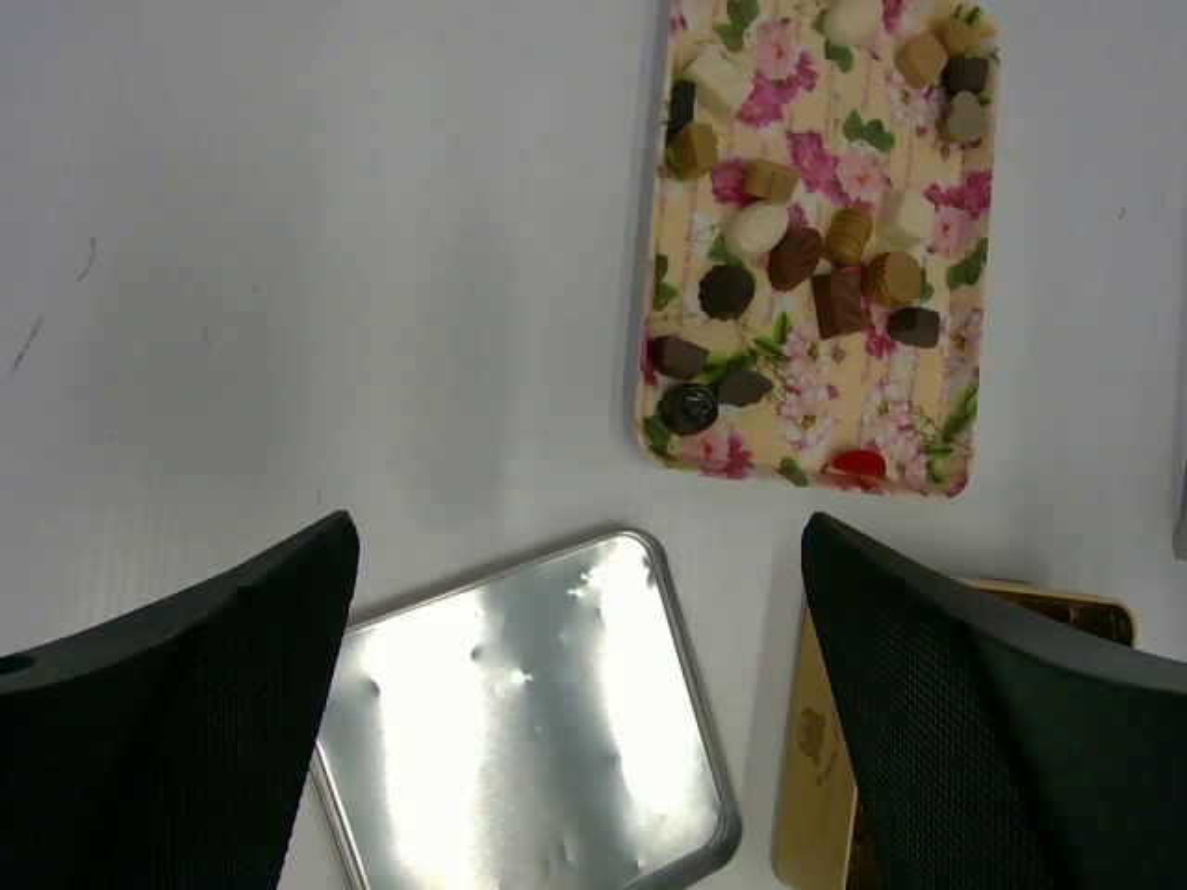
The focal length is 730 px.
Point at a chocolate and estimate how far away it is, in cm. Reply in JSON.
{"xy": [798, 256], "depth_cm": 38.4}
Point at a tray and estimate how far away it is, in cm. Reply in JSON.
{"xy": [778, 418], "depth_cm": 39.4}
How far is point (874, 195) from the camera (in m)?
0.415
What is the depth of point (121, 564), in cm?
29.6
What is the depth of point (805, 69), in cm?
40.3
